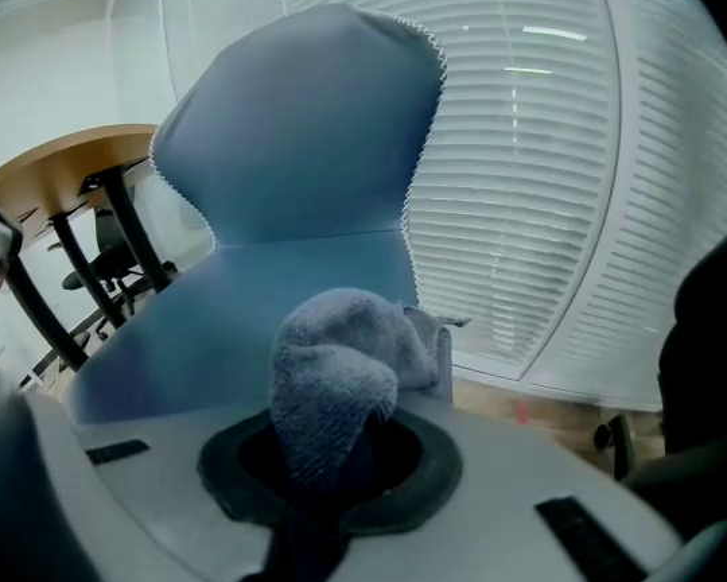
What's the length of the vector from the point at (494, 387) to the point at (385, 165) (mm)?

About 600 mm

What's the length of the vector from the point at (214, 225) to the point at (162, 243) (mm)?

About 1394 mm

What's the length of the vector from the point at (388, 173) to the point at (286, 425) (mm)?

About 267 mm

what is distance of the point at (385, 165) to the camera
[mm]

About 225 mm

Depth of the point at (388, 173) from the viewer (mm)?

About 233 mm

